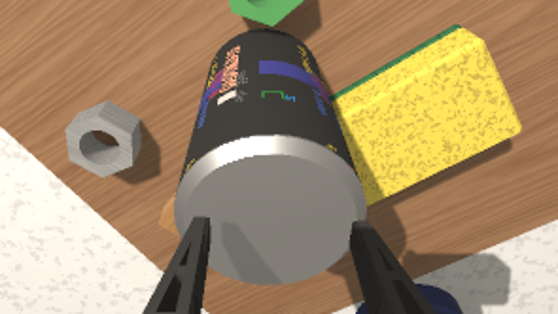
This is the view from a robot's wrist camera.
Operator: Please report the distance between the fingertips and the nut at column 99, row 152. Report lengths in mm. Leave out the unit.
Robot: 173
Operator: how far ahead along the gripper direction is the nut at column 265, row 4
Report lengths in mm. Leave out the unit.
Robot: 119
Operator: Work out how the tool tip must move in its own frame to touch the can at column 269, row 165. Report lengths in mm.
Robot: left 3, up 16 and forward 11
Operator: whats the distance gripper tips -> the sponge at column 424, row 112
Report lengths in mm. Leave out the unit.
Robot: 135
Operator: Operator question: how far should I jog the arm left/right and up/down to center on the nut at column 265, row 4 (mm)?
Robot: left 2 and up 42
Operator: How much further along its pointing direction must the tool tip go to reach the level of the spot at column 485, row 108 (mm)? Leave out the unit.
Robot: 104
